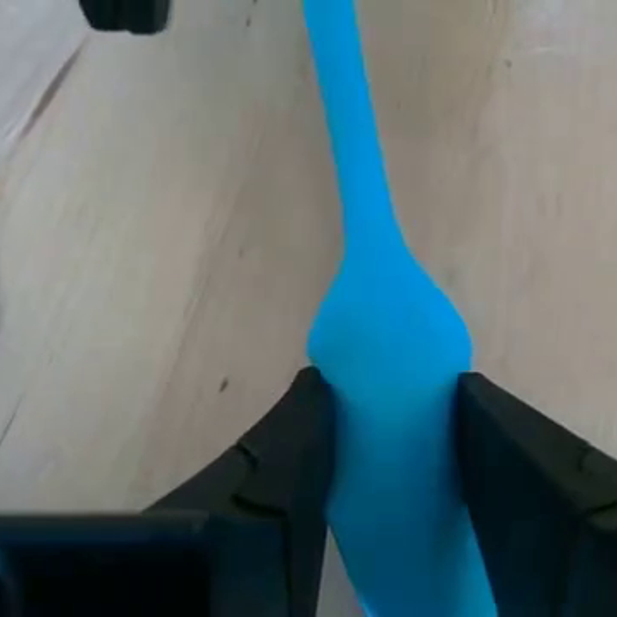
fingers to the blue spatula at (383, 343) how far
0.6 inches
